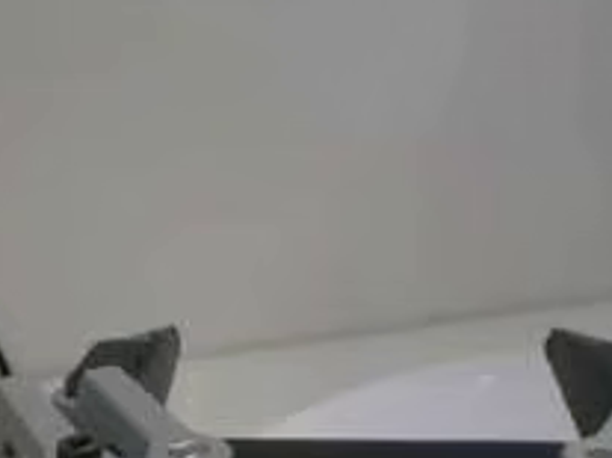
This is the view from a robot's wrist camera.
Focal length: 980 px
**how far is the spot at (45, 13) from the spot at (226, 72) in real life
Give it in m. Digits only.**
0.135

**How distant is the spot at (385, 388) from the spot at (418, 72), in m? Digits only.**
0.274

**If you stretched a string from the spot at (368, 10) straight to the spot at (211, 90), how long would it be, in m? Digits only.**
0.124

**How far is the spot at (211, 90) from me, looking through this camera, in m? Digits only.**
0.690

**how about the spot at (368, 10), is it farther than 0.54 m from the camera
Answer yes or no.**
yes

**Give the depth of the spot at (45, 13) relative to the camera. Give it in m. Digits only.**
0.685

